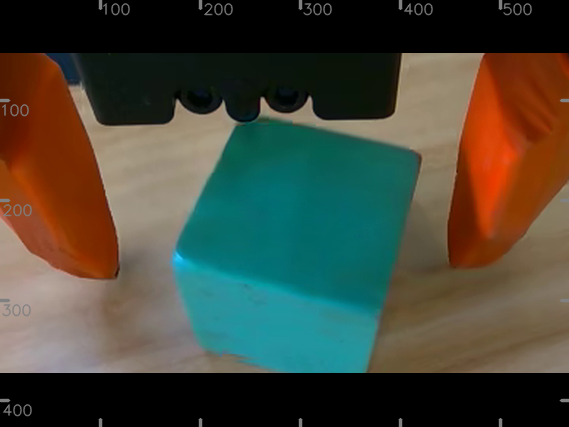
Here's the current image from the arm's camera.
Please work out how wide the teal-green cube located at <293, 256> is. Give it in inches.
The width of the teal-green cube located at <293, 256> is 1.5 inches.

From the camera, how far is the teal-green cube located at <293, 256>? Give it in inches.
The depth of the teal-green cube located at <293, 256> is 4.1 inches.

